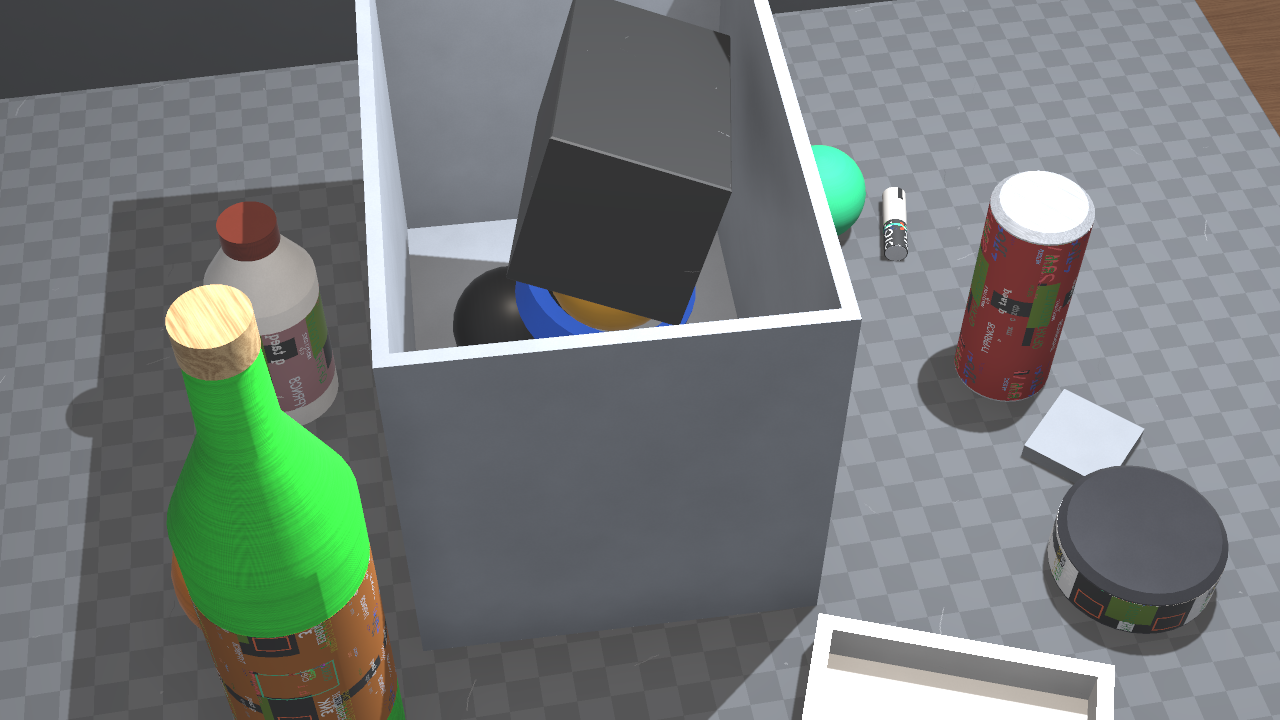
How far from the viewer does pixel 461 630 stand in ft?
2.759

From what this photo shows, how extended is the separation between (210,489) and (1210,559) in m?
0.493

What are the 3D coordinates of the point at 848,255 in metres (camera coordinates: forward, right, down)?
(1.028, 0.126, -0.063)

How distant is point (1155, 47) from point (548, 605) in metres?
0.606

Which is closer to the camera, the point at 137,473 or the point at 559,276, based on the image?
the point at 559,276

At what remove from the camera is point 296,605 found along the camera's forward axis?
2.199 feet

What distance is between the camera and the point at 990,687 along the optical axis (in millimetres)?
836

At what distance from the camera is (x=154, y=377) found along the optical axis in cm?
96.4

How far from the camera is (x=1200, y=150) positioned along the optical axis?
1.089 meters

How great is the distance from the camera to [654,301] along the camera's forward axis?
77.8 cm

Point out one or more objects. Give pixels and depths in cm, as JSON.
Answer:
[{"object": "tile", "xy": [1081, 438], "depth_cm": 92.7}]

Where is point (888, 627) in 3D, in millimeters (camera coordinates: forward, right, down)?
(831, 121, 130)

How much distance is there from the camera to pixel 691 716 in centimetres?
82.8

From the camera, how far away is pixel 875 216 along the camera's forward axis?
1.049m

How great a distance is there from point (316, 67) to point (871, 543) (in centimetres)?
50.7

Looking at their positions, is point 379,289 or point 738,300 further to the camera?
point 738,300

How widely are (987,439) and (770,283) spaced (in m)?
0.165

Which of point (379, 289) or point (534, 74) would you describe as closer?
point (379, 289)
